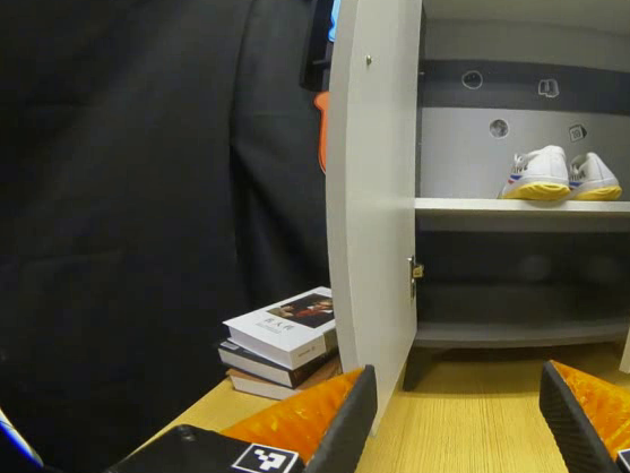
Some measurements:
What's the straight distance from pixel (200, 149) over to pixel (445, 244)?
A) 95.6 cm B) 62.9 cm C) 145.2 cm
B)

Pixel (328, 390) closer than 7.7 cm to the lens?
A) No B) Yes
A)

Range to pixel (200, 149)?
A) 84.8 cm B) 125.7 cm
A)

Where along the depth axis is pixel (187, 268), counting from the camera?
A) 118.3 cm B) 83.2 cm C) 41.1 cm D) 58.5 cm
B)

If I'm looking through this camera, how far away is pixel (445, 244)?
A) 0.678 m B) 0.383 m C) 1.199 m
A)

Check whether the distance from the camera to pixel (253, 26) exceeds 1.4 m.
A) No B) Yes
A)

